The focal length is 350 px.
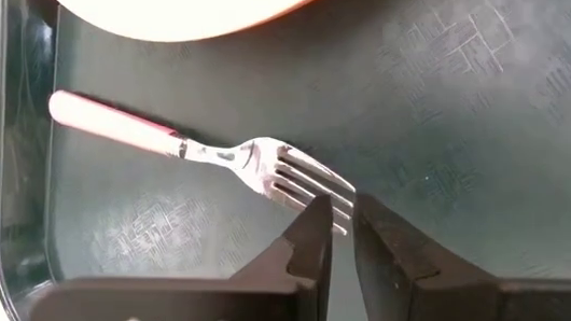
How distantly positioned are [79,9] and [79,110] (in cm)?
7.4

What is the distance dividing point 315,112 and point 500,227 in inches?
3.37

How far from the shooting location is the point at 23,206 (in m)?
0.23

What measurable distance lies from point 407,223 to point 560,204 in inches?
3.03

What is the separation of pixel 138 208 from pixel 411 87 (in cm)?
16.0

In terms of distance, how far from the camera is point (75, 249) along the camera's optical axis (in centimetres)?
22.9

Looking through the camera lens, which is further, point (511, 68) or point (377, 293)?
point (511, 68)

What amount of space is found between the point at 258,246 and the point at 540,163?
124 millimetres

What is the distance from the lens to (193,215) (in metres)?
0.19

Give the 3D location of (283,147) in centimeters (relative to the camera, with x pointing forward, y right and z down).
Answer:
(15.3, 0.0, -0.6)

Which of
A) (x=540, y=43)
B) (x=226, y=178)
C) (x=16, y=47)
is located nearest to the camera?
(x=540, y=43)

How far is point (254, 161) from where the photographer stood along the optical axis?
159mm

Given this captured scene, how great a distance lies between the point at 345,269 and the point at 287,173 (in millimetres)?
49

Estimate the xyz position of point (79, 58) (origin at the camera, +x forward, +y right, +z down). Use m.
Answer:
(0.210, -0.122, -0.060)

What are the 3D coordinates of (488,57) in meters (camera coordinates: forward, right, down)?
(0.120, 0.074, -0.037)

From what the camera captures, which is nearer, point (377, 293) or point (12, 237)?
point (377, 293)

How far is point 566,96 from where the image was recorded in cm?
11.1

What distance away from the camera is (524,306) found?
0.03m

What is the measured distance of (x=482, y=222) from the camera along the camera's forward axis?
12.7 centimetres

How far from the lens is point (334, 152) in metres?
0.15

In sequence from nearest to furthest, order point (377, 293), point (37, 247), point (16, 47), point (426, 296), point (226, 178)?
point (426, 296), point (377, 293), point (226, 178), point (16, 47), point (37, 247)

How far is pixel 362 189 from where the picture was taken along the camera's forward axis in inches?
5.73
